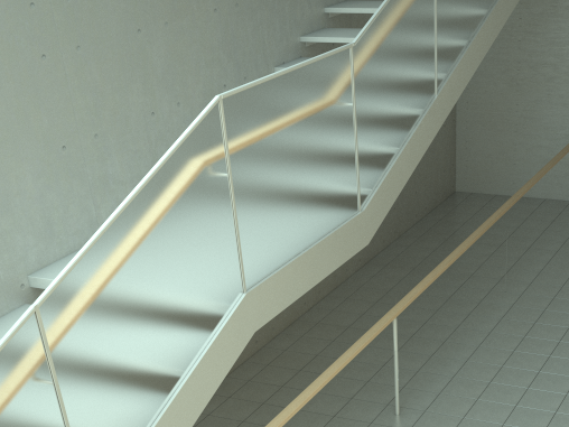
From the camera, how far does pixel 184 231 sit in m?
4.99

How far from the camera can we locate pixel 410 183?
38.1 ft

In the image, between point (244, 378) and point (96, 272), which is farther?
point (244, 378)

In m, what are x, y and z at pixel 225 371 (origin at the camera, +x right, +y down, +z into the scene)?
(-0.34, 0.84, 5.34)

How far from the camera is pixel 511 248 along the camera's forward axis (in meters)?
10.8

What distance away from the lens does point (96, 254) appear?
14.5 feet

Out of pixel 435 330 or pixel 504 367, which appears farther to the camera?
pixel 435 330

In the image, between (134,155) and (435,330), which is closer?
(134,155)

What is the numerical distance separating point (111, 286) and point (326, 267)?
83.3 inches

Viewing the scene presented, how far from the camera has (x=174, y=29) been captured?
297 inches

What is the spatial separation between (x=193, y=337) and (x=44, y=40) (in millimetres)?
2238

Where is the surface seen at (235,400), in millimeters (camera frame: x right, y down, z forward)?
(-420, 1469, 7853)

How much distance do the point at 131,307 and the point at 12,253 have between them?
1776 millimetres

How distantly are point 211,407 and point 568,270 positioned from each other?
432 cm

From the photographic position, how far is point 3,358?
393 cm

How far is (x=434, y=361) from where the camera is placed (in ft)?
27.1

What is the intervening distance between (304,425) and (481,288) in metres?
3.15

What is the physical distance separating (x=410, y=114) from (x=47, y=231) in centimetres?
271

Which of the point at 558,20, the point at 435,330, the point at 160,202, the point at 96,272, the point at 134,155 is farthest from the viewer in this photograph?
the point at 558,20

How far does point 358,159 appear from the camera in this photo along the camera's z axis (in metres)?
6.70

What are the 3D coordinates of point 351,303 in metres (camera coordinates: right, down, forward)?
(0.65, 0.84, 9.67)

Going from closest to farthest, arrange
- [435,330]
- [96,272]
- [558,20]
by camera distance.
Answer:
[96,272], [435,330], [558,20]

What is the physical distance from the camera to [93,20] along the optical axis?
6797 mm
